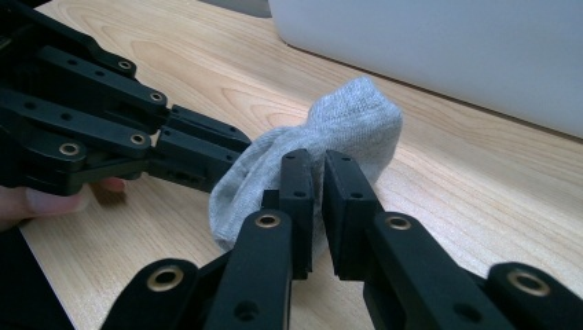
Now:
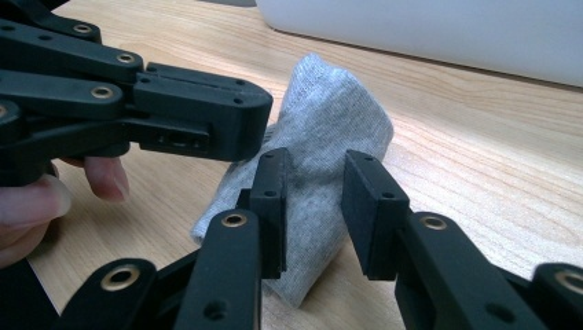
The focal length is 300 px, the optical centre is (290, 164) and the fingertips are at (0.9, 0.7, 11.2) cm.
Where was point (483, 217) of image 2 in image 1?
[475, 250]
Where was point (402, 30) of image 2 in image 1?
[412, 63]
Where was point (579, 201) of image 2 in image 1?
[561, 242]
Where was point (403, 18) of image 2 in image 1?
[415, 52]
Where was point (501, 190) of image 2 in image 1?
[492, 225]
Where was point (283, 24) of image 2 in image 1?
[298, 40]
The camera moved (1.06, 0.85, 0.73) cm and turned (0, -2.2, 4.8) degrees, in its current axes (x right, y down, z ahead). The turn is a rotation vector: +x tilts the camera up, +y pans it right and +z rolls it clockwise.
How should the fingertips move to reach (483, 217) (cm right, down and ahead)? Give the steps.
Same point in image 1: (475, 250)
Lens distortion: small
Without the rotation = (475, 250) rotated by (0, 2.2, -4.8) degrees = (498, 236)
Shift in y = 236 - 217 = 19 px
Pixels from centre = 236 - 164 = 72 px
Depth = (focal length * move down - pixels from centre * move ahead) / shift = (300 * 0.85 - 72 * 0.73) / 19 = (255 - 52.56) / 19 = 202.44 / 19 = 10.7 cm
Right of the camera = (x - centre x) * depth / focal length = (483 - 290) * 10.7 / 300 = 6.9 cm
Down from the camera = (y - centre y) * depth / focal length = (217 - 164) * 10.7 / 300 = 1.9 cm
From the fingertips = (right, down, depth) - fingertips = (6.9, 1.9, 10.7) - (0.9, 0.7, 11.2) = (6.0, 1.2, -0.5) cm
Between the fingers? no
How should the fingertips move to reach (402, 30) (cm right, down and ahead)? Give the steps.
Same point in image 1: (412, 63)
Lens distortion: small
Without the rotation = (412, 63) rotated by (0, 2.2, -4.8) degrees = (417, 51)
Shift in y = 51 - 30 = 21 px
Pixels from centre = 51 - 164 = -113 px
Depth = (focal length * move down - pixels from centre * move ahead) / shift = (300 * 0.85 - (-113) * 0.73) / 21 = (255 - (-82.49)) / 21 = 337.49 / 21 = 16.1 cm
Right of the camera = (x - centre x) * depth / focal length = (402 - 290) * 16.1 / 300 = 6.0 cm
Down from the camera = (y - centre y) * depth / focal length = (30 - 164) * 16.1 / 300 = -7.2 cm
From the fingertips = (right, down, depth) - fingertips = (6.0, -7.2, 16.1) - (0.9, 0.7, 11.2) = (5.1, -7.9, 4.9) cm
Between the fingers? no
